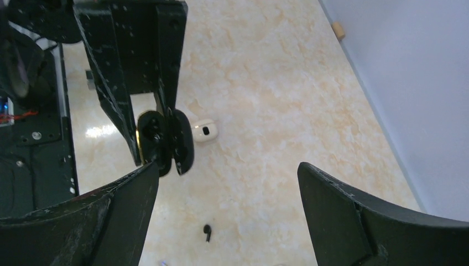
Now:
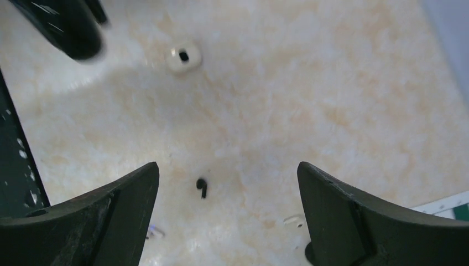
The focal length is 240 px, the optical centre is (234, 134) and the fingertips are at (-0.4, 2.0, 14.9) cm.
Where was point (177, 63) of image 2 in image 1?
[200, 134]
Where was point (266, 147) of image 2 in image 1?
[259, 205]
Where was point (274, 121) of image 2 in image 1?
[266, 184]
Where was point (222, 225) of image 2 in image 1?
out of view
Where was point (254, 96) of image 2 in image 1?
[253, 164]
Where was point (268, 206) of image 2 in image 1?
[258, 254]
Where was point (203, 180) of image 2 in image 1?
[209, 226]
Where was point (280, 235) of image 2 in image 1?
out of view
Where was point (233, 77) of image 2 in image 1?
[239, 149]
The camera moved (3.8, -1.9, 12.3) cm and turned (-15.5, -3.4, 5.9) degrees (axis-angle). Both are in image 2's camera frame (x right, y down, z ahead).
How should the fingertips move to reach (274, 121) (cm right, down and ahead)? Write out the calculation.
Match in image 1: (266, 184)
Lens distortion: small
Without the rotation = (266, 184) rotated by (15.5, 3.4, -5.9) degrees = (282, 114)
Shift in x = 282 - 274 = 8 px, too small to triangulate
Estimated depth ≈ 38.6 cm
Right of the camera ≈ 6.3 cm
Down from the camera ≈ -2.2 cm
From the fingertips = (right, down, depth) - fingertips = (6.3, -2.2, 38.6) - (-0.4, 2.0, 14.9) = (6.7, -4.2, 23.7) cm
Would the fingertips close on that exact spot? no
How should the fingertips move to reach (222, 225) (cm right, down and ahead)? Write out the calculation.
Match in image 1: out of view, so can't triangulate
Estimated depth ≈ 35.9 cm
Right of the camera = (x - centre x) × depth / focal length = (222 - 234) × 35.9 / 240 = -1.8 cm
Down from the camera = (y - centre y) × depth / focal length = (225 - 134) × 35.9 / 240 = 13.6 cm
From the fingertips = (right, down, depth) - fingertips = (-1.8, 13.6, 35.9) - (-0.4, 2.0, 14.9) = (-1.4, 11.6, 21.0) cm
Would the fingertips close on that exact spot? no
